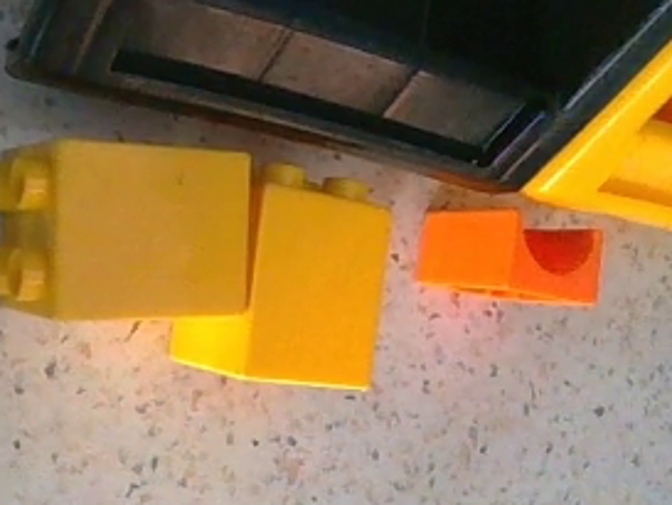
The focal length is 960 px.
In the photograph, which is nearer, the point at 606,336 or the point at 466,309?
the point at 466,309

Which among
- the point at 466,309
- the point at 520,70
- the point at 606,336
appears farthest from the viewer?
the point at 606,336

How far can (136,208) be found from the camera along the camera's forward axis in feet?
0.55

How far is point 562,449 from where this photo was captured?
0.924ft

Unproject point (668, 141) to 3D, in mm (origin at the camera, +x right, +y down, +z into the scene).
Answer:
(76, -26, 229)

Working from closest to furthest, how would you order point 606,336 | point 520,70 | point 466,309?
point 520,70, point 466,309, point 606,336

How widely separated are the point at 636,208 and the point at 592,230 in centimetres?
1.2

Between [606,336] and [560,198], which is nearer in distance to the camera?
[560,198]

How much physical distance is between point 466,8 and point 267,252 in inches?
3.43

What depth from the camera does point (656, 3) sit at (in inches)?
7.52

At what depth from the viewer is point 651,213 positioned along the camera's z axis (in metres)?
0.25

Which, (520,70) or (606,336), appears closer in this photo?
(520,70)

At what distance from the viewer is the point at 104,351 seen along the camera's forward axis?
0.650ft

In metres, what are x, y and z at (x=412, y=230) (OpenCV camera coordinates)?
(0.019, -0.006, 0.247)

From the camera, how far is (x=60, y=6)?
0.15 m

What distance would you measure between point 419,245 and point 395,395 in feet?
0.13

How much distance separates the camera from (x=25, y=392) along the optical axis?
0.617ft

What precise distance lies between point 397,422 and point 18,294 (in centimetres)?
11.5

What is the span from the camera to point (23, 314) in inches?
7.40

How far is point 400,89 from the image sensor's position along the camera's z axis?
0.629 ft

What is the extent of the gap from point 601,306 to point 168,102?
164 millimetres

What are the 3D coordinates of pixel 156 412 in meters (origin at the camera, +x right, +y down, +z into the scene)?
(-0.039, 0.035, 0.205)
